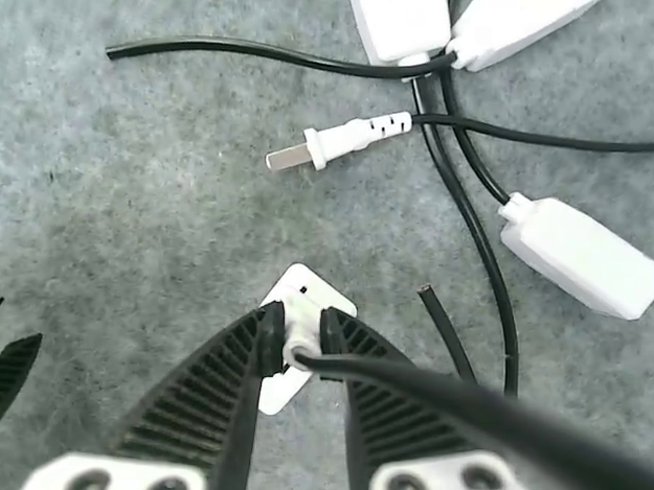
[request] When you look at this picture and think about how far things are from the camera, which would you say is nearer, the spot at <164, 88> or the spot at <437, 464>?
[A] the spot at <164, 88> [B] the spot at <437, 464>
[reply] B
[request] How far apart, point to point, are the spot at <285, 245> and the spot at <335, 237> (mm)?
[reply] 22 mm
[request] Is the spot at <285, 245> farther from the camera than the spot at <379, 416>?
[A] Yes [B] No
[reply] A
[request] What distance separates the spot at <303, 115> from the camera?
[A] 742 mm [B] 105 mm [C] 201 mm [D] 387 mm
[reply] C
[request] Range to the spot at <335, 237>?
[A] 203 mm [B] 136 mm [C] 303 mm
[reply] A
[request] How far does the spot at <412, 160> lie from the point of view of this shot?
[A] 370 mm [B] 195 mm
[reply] B
